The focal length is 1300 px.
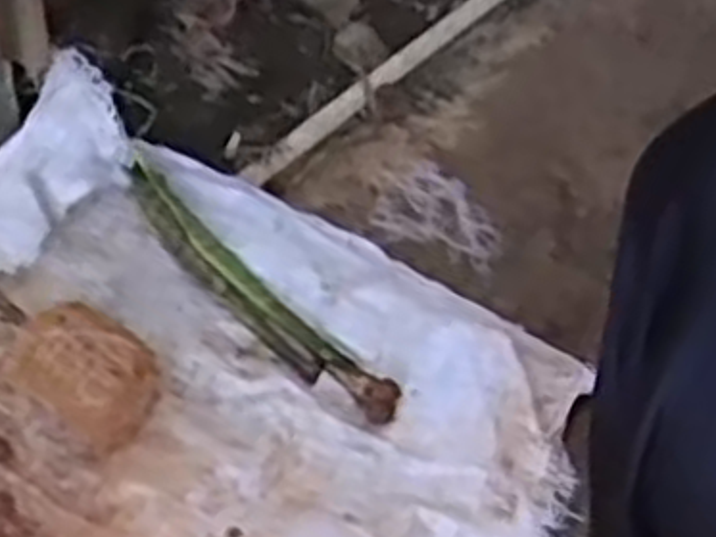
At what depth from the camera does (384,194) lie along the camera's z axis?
3.404 feet

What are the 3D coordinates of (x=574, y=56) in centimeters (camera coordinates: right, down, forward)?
(19.2, -18.8, 115.3)

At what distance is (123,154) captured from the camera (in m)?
1.008

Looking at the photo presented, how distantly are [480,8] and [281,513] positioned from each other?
539mm

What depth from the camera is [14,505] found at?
839mm

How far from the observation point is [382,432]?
90.5cm

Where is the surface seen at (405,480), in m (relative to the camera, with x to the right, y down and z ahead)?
(0.032, 0.143, 0.885)

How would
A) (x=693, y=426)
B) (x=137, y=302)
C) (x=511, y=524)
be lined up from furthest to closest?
(x=137, y=302), (x=511, y=524), (x=693, y=426)

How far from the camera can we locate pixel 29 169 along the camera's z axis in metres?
0.982

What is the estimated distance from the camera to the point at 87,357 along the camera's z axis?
847 millimetres

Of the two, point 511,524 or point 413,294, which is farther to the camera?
point 413,294

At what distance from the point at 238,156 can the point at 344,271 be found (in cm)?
14.4

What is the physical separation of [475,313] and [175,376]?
0.220m

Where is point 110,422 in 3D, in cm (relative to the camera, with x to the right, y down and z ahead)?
(-16.0, 10.0, 83.6)

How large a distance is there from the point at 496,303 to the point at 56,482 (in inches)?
13.75

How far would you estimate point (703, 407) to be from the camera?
419 millimetres

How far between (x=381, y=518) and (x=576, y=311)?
0.772ft

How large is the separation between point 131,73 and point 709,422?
30.40 inches

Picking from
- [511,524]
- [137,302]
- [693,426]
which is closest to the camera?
[693,426]

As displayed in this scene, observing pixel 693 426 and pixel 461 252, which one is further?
pixel 461 252

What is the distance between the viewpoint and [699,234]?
1.397ft

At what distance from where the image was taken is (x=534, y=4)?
1.199 meters
